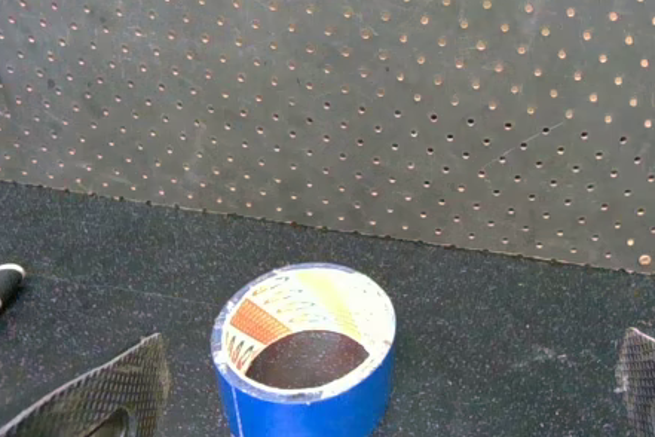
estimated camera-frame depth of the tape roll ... 11.4 inches.
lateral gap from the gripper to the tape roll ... 2.2 inches left.
